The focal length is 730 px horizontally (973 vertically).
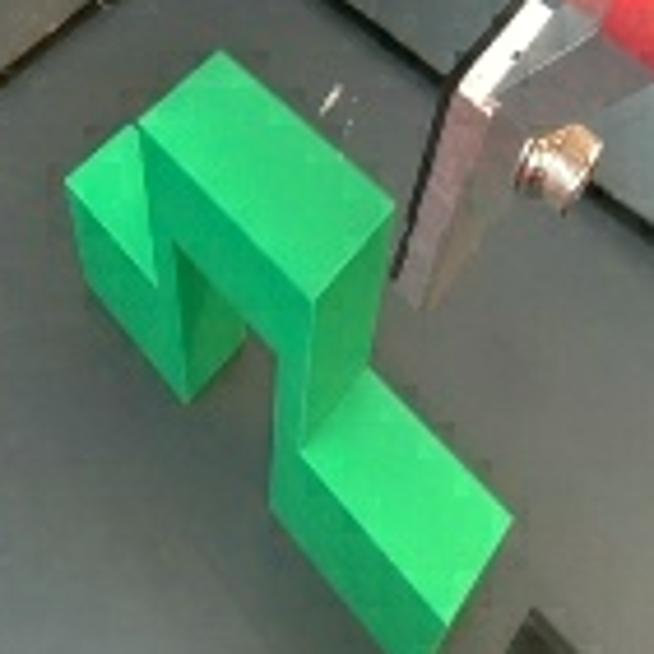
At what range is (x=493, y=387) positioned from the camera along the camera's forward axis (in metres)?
0.276

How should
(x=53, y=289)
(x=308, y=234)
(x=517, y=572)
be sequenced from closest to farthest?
1. (x=308, y=234)
2. (x=517, y=572)
3. (x=53, y=289)

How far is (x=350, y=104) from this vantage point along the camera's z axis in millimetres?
333

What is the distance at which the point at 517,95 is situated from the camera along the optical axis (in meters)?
0.107

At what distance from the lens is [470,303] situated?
0.291 m

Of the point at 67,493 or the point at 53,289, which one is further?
the point at 53,289

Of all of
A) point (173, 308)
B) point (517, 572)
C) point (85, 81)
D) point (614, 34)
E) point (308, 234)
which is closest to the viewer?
point (614, 34)

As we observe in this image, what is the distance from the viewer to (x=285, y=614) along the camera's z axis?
23.3 centimetres

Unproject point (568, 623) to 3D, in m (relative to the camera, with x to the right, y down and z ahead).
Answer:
(0.073, 0.068, 0.242)

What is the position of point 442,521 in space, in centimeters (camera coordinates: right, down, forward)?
(3.0, 3.8, 20.3)

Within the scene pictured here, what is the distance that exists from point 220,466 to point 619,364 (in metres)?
0.149

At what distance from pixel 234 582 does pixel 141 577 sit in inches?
1.17

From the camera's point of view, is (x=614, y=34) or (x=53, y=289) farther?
(x=53, y=289)

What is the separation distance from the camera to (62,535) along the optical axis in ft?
0.768

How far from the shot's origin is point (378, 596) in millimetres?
215

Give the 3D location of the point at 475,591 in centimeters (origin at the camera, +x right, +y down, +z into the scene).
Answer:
(4.5, 6.2, 24.3)

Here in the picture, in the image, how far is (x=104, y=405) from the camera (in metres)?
0.256

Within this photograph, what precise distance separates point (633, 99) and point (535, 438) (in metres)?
0.114

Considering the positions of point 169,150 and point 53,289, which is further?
point 53,289

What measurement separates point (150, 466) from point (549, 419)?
0.141 m

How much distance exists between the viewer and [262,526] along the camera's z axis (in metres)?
0.244

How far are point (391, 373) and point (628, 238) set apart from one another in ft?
0.370

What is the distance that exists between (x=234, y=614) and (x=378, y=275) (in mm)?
97
